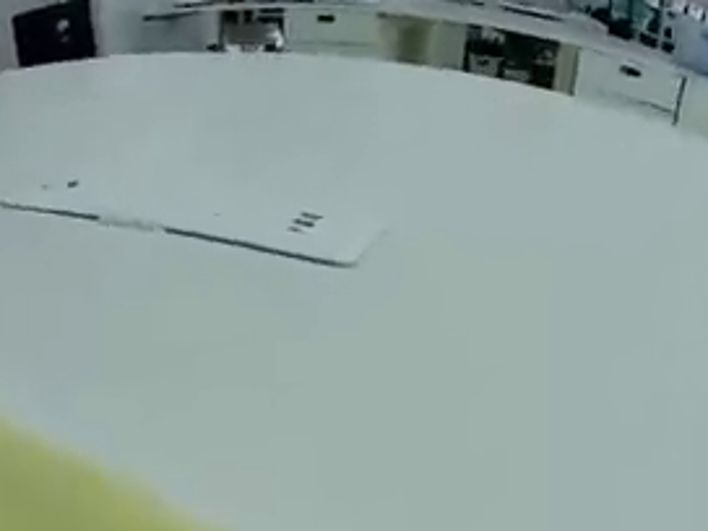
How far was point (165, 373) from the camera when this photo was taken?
21.4 cm

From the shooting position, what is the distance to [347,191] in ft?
1.20

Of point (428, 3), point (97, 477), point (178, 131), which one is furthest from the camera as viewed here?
point (428, 3)

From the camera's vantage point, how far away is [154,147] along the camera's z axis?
0.45m

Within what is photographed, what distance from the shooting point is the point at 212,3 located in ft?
7.21

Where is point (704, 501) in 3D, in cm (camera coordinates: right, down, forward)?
(13.8, 8.1, 16.6)

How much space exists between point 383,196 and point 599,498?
23.8 centimetres

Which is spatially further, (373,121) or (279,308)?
(373,121)

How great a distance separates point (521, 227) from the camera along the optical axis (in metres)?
0.34

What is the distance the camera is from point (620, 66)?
5.724ft

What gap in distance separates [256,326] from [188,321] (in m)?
0.03

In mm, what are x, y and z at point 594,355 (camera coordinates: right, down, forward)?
(112, 37, 235)

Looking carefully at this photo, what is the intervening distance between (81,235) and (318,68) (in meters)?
0.47

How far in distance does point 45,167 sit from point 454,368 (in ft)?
1.28

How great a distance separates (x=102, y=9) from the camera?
2219mm

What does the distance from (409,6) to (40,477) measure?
2.33 meters

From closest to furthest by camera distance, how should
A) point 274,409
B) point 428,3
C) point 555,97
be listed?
point 274,409 → point 555,97 → point 428,3

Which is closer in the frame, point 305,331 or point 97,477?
point 97,477

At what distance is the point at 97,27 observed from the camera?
2224 millimetres

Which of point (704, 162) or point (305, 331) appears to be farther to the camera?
point (704, 162)

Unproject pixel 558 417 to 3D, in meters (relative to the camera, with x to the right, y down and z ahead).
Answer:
(0.082, 0.057, 0.202)

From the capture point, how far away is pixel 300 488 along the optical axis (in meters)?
0.17

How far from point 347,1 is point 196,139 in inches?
73.04
